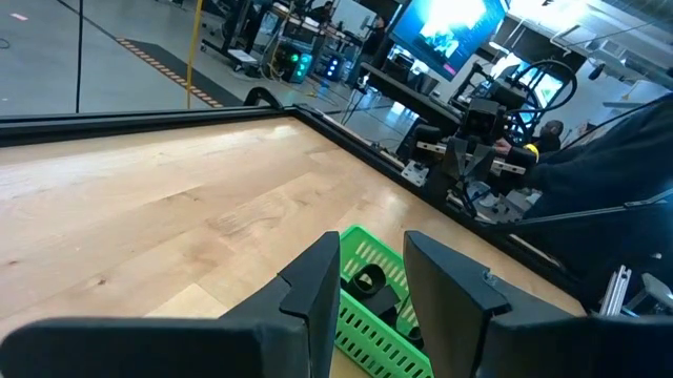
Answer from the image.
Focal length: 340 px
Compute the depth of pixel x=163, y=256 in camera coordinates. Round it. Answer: Approximately 0.3 meters.
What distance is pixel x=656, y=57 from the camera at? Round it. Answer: About 3.3 meters from the camera.
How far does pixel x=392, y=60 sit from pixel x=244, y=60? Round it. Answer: Roughly 2.4 meters in a straight line.
